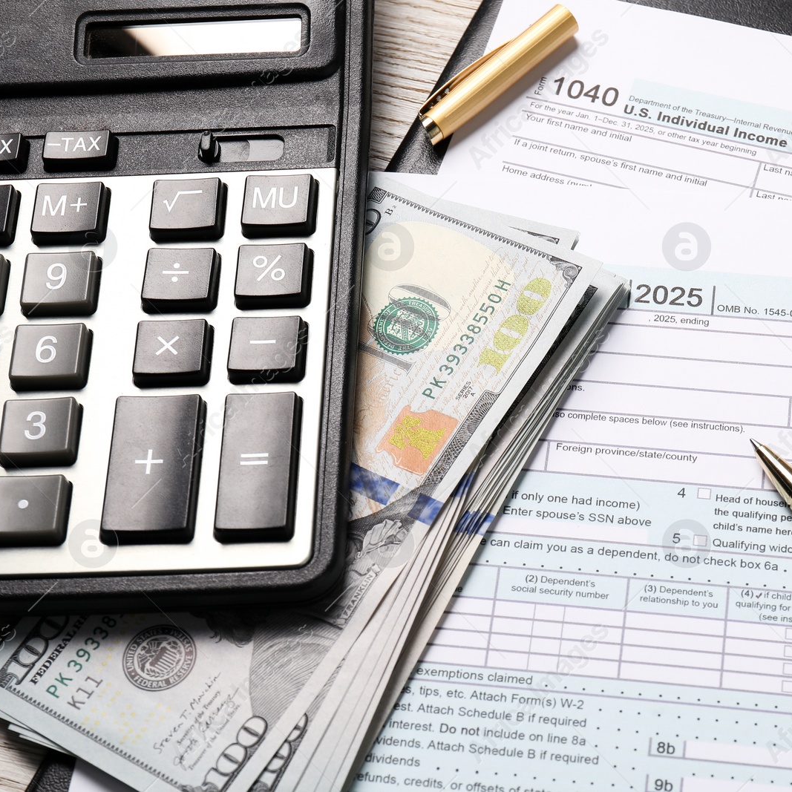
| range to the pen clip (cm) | 31.7 |
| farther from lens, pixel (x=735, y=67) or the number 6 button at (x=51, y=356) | pixel (x=735, y=67) |
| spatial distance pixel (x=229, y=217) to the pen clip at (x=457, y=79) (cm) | 8.1 |
